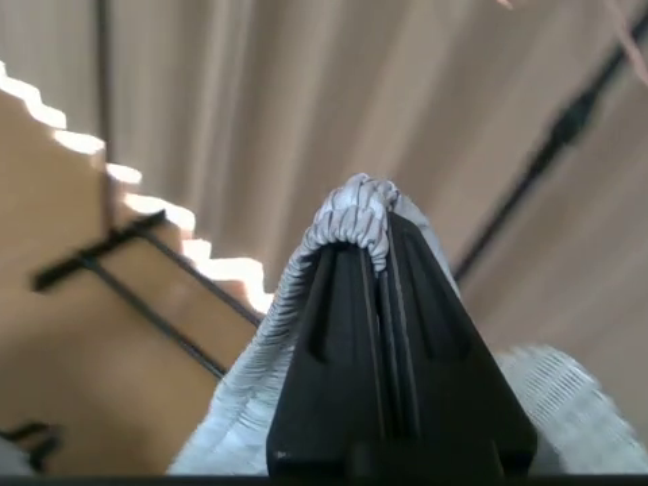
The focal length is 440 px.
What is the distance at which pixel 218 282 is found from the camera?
1.077 meters

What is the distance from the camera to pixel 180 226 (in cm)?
116.9

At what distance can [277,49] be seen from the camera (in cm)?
75.6

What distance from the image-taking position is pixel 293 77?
78.7 cm

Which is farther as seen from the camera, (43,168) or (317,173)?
(43,168)

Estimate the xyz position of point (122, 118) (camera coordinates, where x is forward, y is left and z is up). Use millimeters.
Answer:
(1052, 483, 299)

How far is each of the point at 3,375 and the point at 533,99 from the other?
3.374 feet

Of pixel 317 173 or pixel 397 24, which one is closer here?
pixel 397 24

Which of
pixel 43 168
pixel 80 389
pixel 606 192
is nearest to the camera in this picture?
pixel 606 192

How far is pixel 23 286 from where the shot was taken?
0.937 m

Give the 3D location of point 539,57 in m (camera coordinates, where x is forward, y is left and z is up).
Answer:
(0.583, -0.296, 0.256)

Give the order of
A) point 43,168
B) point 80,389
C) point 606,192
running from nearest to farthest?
point 606,192 → point 80,389 → point 43,168

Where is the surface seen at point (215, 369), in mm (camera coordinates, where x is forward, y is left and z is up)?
(931, 231, -268)

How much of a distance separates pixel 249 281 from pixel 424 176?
0.536 meters

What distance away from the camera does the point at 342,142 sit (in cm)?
79.8

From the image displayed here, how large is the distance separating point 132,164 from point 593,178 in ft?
3.420

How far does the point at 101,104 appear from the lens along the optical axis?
105.1 cm

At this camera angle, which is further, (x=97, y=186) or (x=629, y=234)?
(x=97, y=186)

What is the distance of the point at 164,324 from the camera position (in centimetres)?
96.4

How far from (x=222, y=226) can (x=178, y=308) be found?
231 mm

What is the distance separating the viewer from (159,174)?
1100 mm

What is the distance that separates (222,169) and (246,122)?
0.161 metres

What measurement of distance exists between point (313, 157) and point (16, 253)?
2.303 feet
